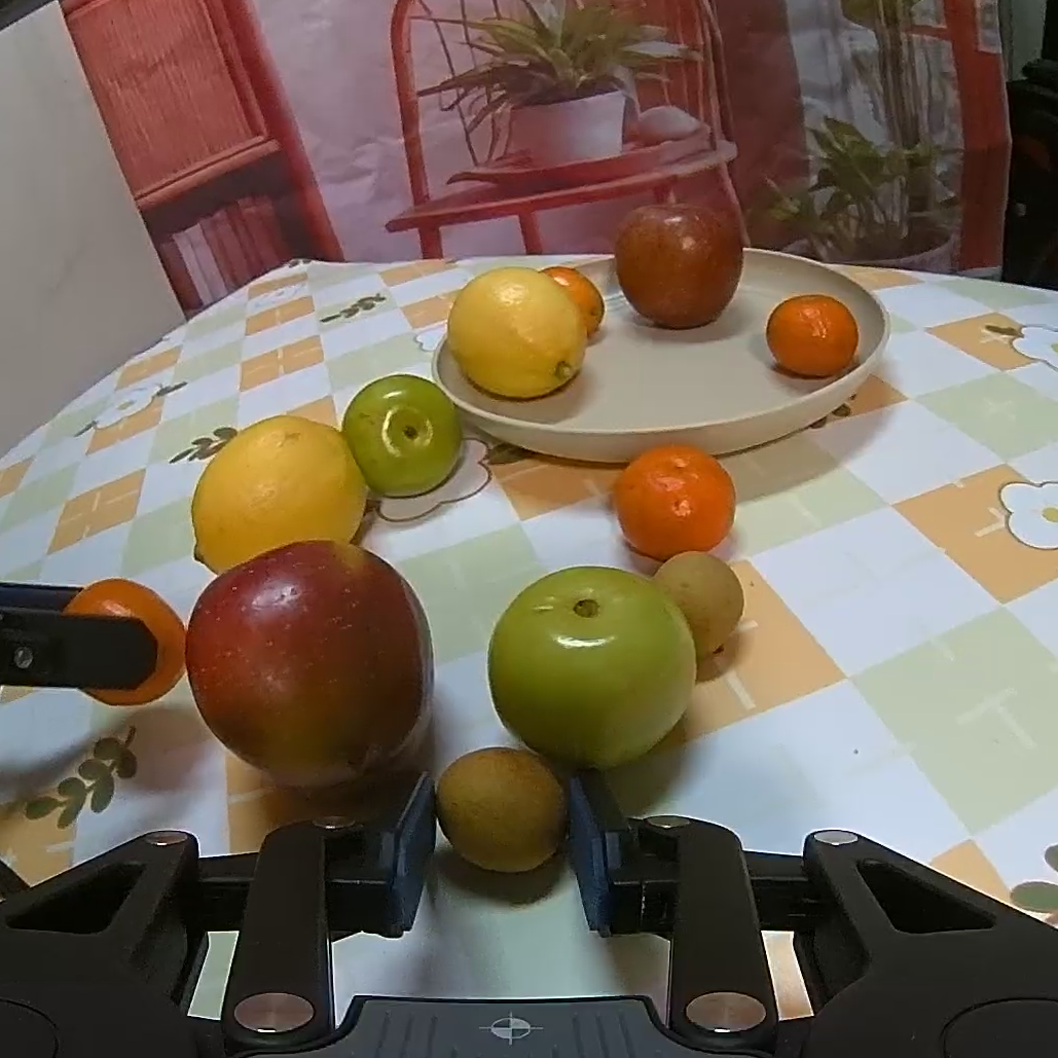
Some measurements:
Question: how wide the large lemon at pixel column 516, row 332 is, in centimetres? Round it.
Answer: About 5 cm across.

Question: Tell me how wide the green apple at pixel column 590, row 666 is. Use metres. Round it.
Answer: Approximately 0.04 m.

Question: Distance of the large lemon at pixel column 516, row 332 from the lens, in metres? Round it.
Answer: It's 0.29 m away.

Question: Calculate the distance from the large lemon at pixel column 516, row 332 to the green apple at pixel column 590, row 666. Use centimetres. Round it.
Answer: I get 18 cm.

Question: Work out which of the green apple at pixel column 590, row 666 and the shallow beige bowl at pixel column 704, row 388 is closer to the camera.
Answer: The green apple.

